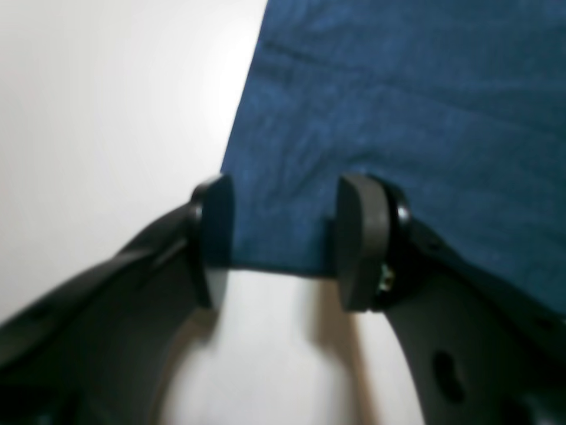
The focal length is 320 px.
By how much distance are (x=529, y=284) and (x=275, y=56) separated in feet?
0.539

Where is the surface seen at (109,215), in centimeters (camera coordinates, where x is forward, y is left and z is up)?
(13.6, 7.3, -0.1)

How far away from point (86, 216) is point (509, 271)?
195 mm

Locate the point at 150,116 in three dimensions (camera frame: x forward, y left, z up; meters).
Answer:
(0.142, 0.058, 0.042)

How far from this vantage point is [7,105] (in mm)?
139

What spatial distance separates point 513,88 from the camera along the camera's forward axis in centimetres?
16.4

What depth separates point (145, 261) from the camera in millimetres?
73

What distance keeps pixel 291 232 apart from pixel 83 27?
0.131 metres

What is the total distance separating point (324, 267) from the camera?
14.3 centimetres

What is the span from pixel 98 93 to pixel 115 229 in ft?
0.199

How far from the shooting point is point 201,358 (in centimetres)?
13.4

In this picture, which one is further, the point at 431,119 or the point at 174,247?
the point at 431,119

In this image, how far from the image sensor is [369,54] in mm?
157

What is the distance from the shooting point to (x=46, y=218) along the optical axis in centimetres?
13.4

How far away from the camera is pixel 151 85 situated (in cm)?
14.4

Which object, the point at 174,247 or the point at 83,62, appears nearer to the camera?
the point at 174,247

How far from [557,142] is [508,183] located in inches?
1.44

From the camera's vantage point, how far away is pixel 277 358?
5.37 inches

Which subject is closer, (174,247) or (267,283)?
(174,247)

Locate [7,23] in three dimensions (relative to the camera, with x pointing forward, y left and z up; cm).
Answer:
(14.3, 12.2, 8.4)
